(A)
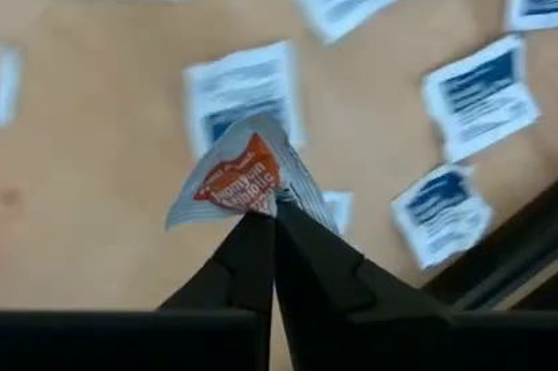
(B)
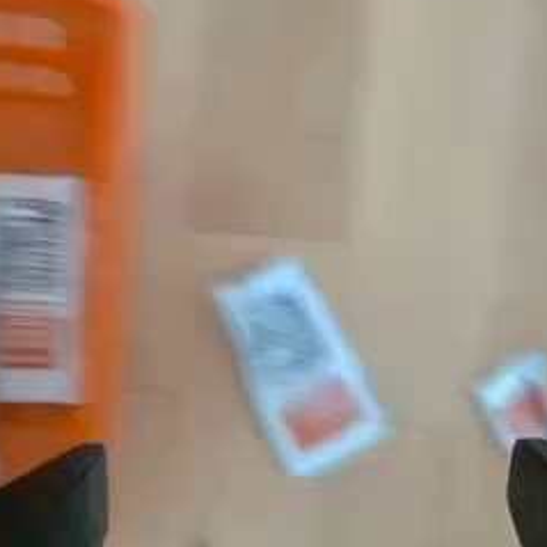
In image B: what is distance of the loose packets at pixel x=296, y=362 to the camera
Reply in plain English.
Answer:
Relative to the camera, the loose packets at pixel x=296, y=362 sits at a depth of 0.218 m.
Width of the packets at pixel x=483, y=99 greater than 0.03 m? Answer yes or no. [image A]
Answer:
yes
